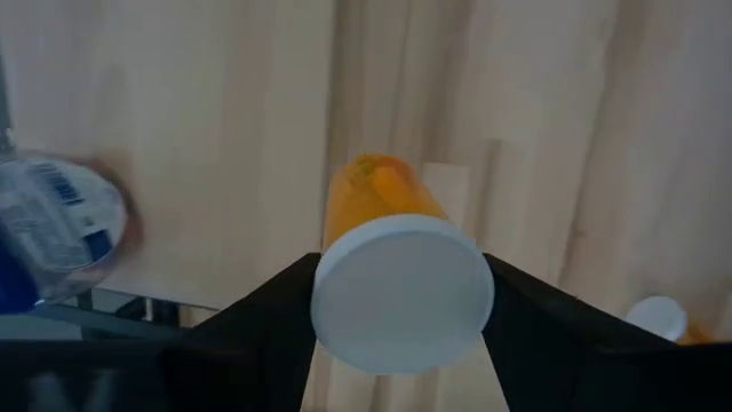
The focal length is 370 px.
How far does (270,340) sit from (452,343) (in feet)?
0.165

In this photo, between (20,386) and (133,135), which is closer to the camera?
(20,386)

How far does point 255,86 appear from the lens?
0.193m

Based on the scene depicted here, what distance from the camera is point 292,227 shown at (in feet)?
0.685

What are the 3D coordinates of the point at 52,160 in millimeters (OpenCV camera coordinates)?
(-163, -25, 189)

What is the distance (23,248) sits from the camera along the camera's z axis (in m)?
0.157

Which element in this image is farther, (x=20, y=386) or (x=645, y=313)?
(x=645, y=313)

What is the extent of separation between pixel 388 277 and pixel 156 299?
0.211 m

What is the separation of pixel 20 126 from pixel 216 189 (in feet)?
0.423

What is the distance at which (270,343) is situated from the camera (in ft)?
0.206

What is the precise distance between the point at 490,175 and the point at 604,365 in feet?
0.941

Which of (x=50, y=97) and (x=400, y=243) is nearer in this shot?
(x=400, y=243)

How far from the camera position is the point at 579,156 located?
31.3 cm

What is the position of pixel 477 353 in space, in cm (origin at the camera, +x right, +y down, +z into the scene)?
(10.9, 14.4, 37.0)

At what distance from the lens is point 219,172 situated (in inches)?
8.17

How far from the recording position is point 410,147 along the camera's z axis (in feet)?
1.094

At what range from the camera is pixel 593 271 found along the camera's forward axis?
33.3cm
